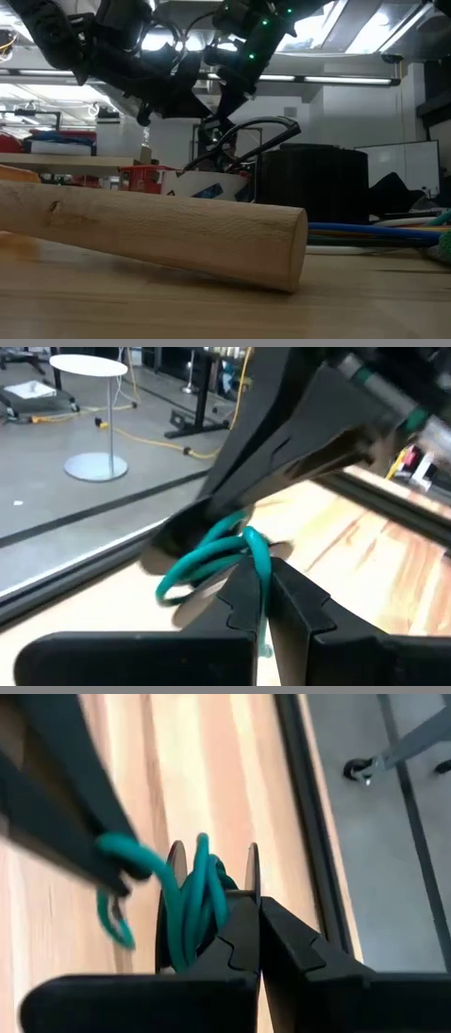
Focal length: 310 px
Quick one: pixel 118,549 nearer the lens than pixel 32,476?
yes
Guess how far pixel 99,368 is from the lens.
168cm
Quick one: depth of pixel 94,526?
159cm
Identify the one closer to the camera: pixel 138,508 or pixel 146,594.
pixel 146,594
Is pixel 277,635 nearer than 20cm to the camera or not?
yes
